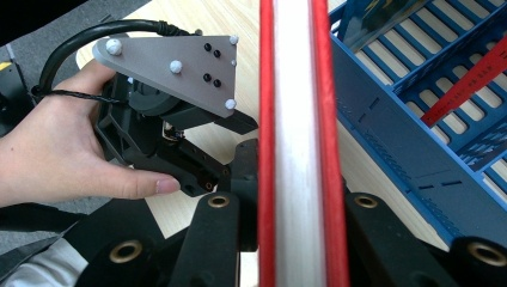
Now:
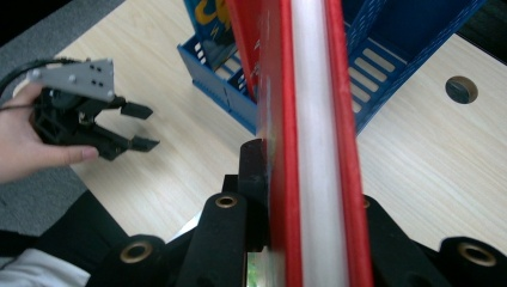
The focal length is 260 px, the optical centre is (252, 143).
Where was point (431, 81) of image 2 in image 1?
out of view
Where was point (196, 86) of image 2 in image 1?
hidden
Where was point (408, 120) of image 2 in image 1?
out of view
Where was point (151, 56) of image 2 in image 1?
[250, 30]
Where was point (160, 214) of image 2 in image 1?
hidden
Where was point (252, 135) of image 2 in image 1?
[381, 171]
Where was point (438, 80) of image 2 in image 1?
out of view
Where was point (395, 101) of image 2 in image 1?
out of view
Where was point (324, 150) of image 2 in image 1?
moved
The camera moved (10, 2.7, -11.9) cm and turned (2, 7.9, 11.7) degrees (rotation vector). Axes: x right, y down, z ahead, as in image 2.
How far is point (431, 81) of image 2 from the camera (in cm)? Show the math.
Match in image 1: out of view, so can't triangulate
Depth ≈ 41.8 cm
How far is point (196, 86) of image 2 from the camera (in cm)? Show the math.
Match in image 1: hidden, so can't triangulate
Depth ≈ 42.8 cm
